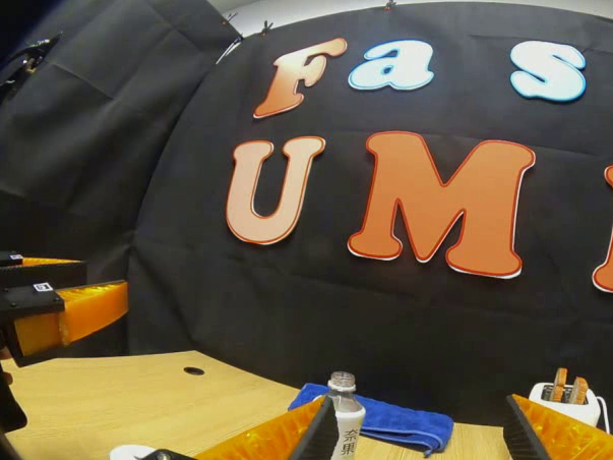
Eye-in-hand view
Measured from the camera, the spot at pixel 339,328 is 682 millimetres away.
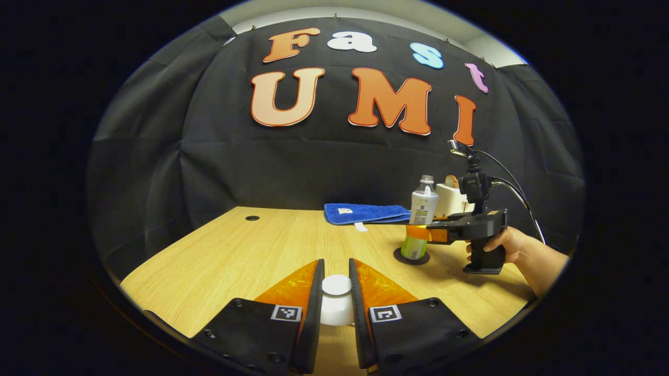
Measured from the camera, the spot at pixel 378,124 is 296 millimetres away.
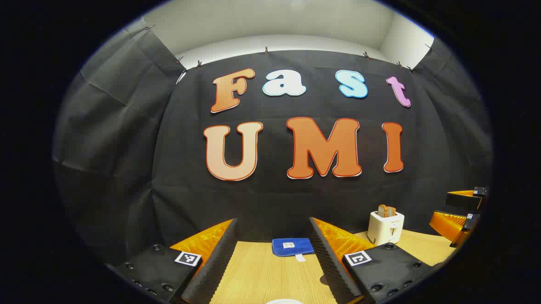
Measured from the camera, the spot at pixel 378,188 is 276 millimetres away.
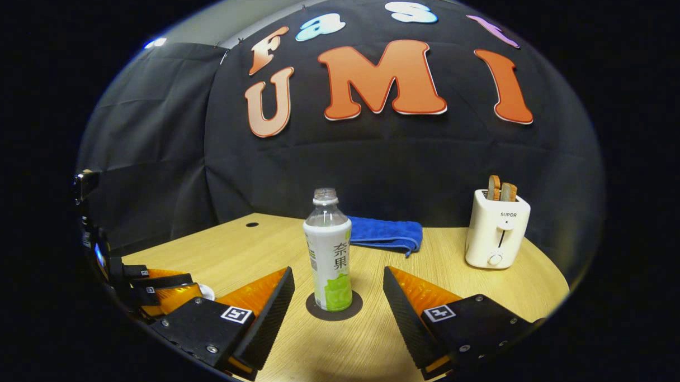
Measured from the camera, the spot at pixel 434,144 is 412 millimetres away.
